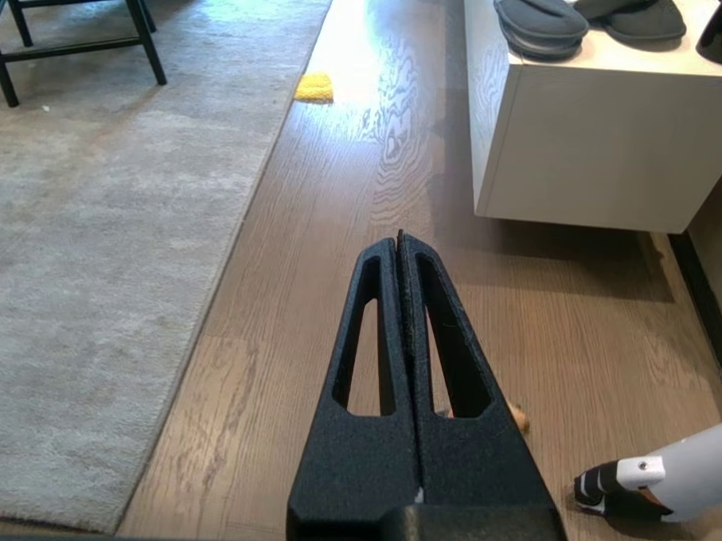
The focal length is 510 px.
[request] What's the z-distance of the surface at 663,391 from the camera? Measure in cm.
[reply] Approx. 86cm.
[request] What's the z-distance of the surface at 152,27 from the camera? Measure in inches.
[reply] Approx. 68in.
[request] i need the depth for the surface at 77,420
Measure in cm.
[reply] Approx. 78cm.
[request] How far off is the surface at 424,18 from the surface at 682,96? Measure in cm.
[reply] Approx. 127cm.
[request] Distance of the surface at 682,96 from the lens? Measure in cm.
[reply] Approx. 77cm.
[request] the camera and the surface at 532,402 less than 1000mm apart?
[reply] Yep.
